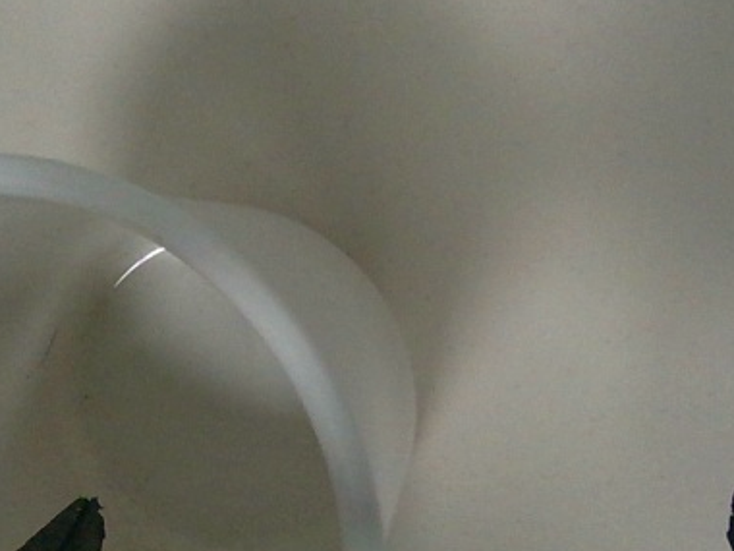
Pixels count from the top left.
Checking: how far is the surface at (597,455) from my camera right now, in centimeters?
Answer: 15.8
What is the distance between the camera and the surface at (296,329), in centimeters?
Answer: 8.8
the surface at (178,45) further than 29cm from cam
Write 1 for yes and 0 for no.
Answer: 0
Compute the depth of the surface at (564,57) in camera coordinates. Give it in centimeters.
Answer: 15.4
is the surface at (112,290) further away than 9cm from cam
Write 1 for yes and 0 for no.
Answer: 1
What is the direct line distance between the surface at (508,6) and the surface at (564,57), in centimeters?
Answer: 1.5
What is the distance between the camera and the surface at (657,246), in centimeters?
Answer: 15.4
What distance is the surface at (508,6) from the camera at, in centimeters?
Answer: 15.5
